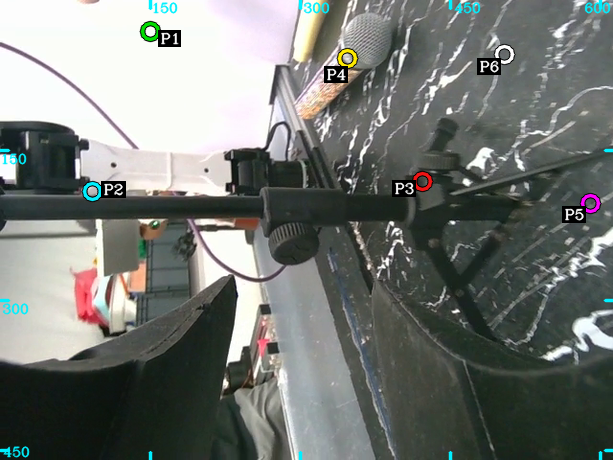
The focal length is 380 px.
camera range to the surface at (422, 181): 189 millimetres.
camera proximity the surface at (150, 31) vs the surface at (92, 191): The surface at (92, 191).
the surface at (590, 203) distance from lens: 202 millimetres.
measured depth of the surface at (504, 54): 252 millimetres.
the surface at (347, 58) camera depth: 382 millimetres.
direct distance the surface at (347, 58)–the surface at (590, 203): 267 millimetres.
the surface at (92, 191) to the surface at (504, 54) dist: 460 millimetres.
